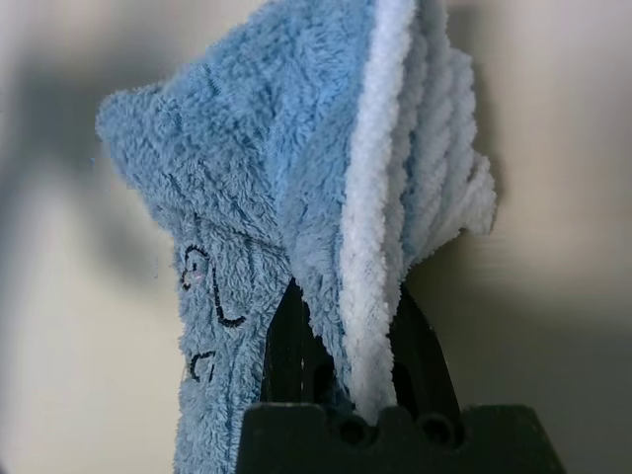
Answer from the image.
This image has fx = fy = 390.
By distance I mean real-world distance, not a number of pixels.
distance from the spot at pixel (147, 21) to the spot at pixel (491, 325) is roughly 7.9 in
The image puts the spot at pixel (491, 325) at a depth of 4.1 in.
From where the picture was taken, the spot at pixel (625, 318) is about 3.5 in away.
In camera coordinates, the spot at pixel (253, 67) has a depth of 4.5 in.
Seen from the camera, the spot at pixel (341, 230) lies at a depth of 3.3 in.
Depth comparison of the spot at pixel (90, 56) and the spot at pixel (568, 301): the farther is the spot at pixel (90, 56).
